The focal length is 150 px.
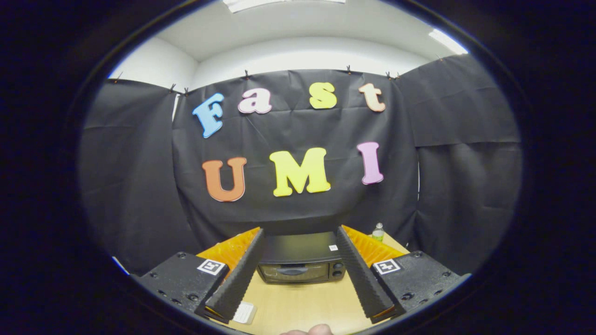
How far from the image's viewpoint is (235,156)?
2.897 ft

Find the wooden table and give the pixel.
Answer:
(303, 302)

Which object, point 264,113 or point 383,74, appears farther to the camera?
point 383,74

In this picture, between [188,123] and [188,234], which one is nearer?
[188,234]

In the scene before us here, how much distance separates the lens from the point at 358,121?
973 millimetres

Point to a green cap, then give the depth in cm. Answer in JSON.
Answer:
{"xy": [378, 231], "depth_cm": 59.0}

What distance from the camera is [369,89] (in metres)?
1.000

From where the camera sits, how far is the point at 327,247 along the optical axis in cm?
51.0

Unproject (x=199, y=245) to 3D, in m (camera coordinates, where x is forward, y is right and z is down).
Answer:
(0.773, -0.718, 0.577)

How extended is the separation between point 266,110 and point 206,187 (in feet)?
2.312

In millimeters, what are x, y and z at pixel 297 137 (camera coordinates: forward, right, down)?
(932, -29, -264)

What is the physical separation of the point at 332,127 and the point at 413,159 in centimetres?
68.0

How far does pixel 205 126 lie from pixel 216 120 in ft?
0.329

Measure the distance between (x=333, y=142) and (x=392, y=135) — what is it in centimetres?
47.9

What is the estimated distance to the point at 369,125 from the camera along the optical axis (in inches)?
38.27

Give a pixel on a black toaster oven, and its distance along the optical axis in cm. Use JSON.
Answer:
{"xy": [300, 262], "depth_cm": 43.0}

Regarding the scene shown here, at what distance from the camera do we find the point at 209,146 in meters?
0.870

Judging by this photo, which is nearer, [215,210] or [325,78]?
[215,210]

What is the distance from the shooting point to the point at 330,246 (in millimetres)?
514

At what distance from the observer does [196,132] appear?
86.5cm
